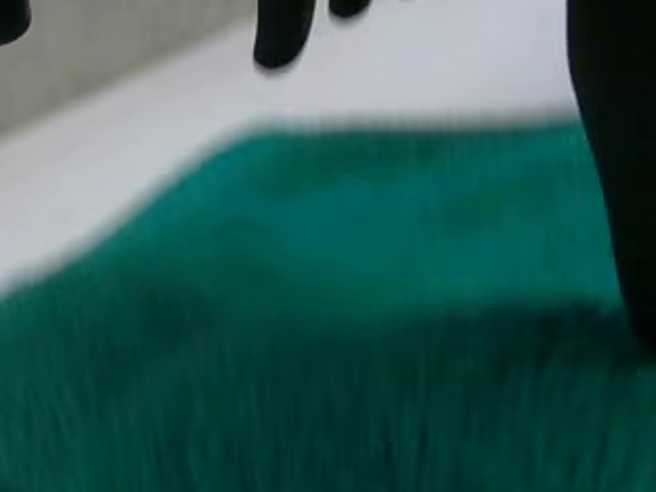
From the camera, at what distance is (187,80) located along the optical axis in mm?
634

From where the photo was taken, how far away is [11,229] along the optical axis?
407mm

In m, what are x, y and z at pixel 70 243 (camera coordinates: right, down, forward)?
(-0.116, -0.001, 0.362)

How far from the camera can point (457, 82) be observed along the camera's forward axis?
0.43 metres

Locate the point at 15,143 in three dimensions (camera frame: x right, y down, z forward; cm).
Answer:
(-23.8, -7.9, 61.0)

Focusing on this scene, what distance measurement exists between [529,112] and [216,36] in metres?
0.49

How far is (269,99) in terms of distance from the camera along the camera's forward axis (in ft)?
1.64

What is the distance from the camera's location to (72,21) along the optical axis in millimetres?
680

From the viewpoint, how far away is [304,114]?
45.0 cm

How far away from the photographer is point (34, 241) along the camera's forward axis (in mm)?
379

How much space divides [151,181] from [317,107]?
100mm

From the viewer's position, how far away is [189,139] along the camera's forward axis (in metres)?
0.47

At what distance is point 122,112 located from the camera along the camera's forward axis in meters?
0.60

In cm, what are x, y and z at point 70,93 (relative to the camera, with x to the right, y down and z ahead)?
(-22.0, -13.1, 68.8)
